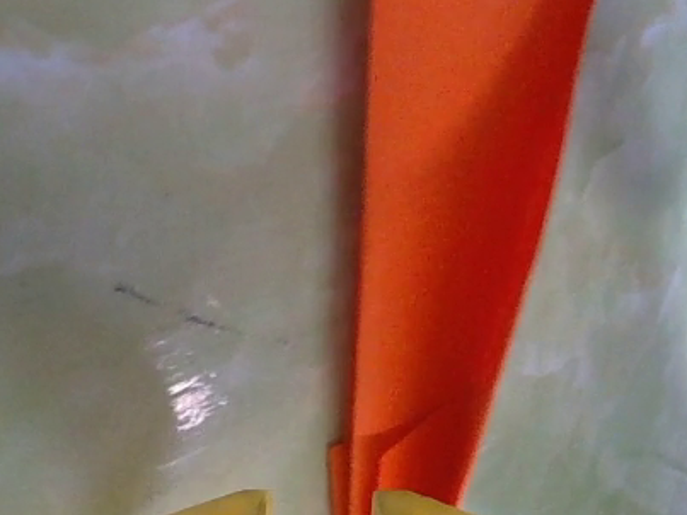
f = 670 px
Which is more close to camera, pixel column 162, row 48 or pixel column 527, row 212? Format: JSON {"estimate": "pixel column 162, row 48"}
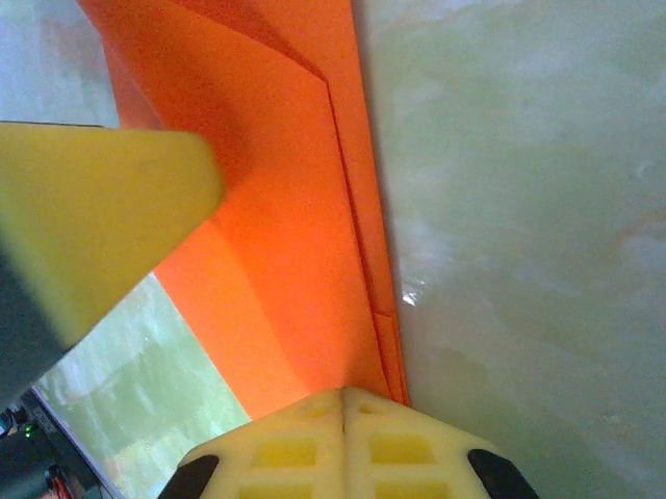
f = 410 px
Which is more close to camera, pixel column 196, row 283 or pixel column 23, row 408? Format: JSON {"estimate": "pixel column 196, row 283"}
